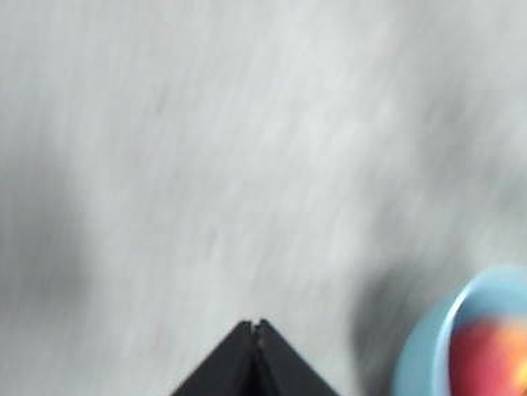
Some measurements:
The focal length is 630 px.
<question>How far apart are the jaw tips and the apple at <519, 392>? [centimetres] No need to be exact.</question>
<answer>around 21cm</answer>
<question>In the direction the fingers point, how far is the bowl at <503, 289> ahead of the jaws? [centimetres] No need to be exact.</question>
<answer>around 18cm</answer>
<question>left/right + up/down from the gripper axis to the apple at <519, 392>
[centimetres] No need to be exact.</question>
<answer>right 12cm, down 10cm</answer>
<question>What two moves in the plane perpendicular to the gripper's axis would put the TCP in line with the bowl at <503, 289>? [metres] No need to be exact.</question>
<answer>right 0.13m, down 0.08m</answer>
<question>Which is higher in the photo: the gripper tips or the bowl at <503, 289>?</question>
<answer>the bowl at <503, 289></answer>
